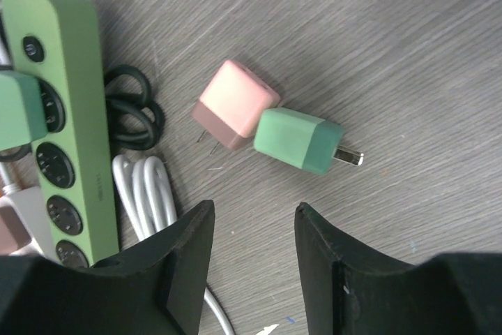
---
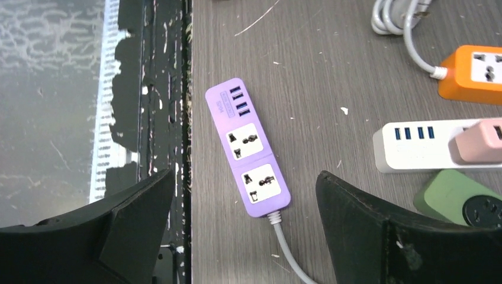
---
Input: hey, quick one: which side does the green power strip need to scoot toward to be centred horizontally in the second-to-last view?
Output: right
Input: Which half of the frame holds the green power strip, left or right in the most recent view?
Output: right
